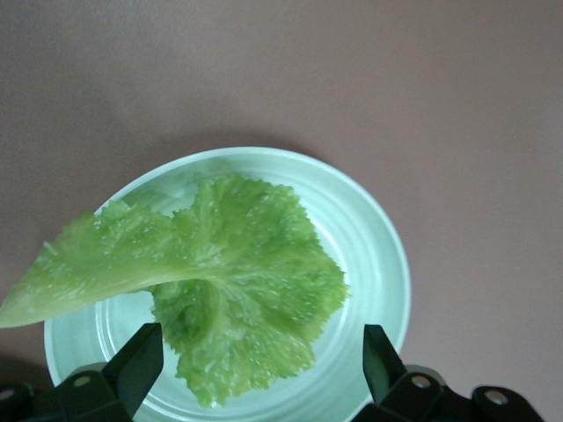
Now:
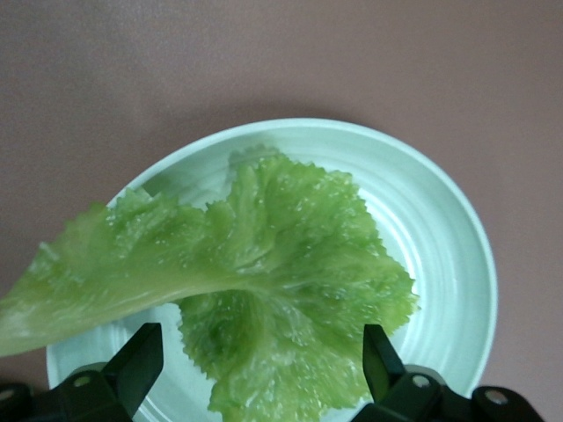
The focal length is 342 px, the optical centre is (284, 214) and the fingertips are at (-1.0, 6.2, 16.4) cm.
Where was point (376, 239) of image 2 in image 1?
[315, 240]
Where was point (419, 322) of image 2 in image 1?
[352, 307]
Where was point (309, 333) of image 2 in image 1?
[257, 315]
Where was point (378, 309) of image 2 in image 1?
[318, 296]
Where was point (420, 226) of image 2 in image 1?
[350, 229]
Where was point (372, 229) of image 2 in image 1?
[311, 232]
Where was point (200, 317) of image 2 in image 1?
[169, 303]
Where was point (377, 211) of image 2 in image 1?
[315, 217]
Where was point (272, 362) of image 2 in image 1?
[226, 336]
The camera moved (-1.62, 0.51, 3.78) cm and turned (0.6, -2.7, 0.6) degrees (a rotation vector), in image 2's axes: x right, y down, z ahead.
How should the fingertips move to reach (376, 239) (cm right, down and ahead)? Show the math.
Same point in image 1: (315, 240)
Lens distortion: small
Corrected for the turn = (315, 240) rotated by (-0.6, 2.7, -0.6) degrees = (332, 243)
Parallax in x = 332 - 376 = -44 px
Pixels from centre = 332 - 284 = 48 px
Depth = (focal length × move right - pixels from centre × move ahead) / parallax = (342 × (-1.62) - 48 × 3.78) / (-44) = (-554.04 - 181.44) / (-44) = -735.48 / (-44) = 16.7 cm
Right of the camera = (x - centre x) × depth / focal length = (376 - 284) × 16.7 / 342 = 4.5 cm
Down from the camera = (y - centre y) × depth / focal length = (239 - 214) × 16.7 / 342 = 1.2 cm
Offset = (right, down, depth) - fingertips = (4.5, 1.2, 16.7) - (-1.0, 6.2, 16.4) = (5.5, -5.0, 0.3) cm
Between the fingers? no
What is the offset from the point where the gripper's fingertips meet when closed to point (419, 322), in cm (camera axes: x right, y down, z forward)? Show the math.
Same point in image 1: (352, 307)
Lens distortion: small
Corrected for the turn = (352, 307) rotated by (-0.6, 2.7, -0.6) degrees = (370, 311)
Parallax in x = 370 - 419 = -49 px
Pixels from centre = 370 - 284 = 86 px
Depth = (focal length × move right - pixels from centre × move ahead) / parallax = (342 × (-1.62) - 86 × 3.78) / (-49) = (-554.04 - 325.08) / (-49) = -879.12 / (-49) = 17.9 cm
Right of the camera = (x - centre x) × depth / focal length = (419 - 284) × 17.9 / 342 = 7.1 cm
Down from the camera = (y - centre y) × depth / focal length = (322 - 214) × 17.9 / 342 = 5.7 cm
Offset = (right, down, depth) - fingertips = (7.1, 5.7, 17.9) - (-1.0, 6.2, 16.4) = (8.1, -0.5, 1.5) cm
Between the fingers? no
